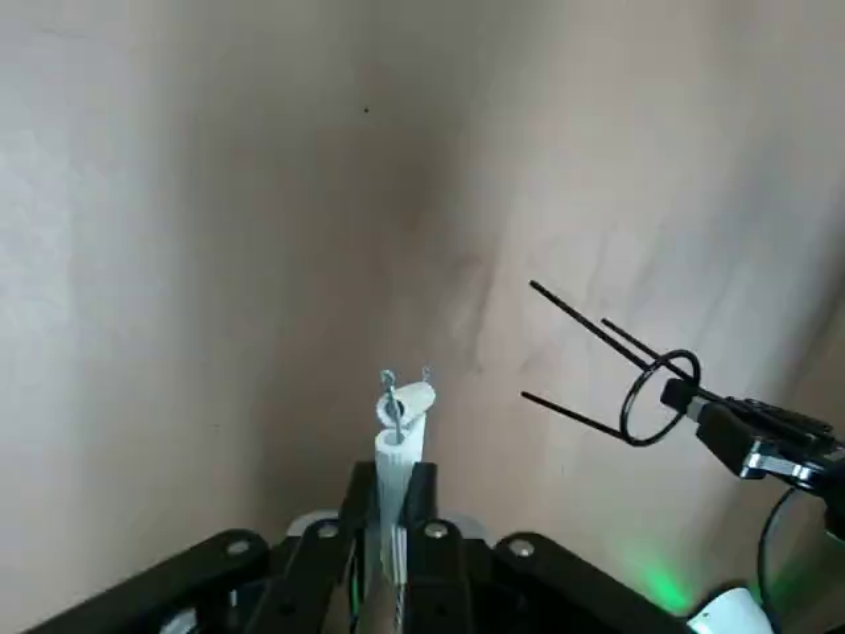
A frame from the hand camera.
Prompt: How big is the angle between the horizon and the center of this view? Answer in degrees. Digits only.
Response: 59

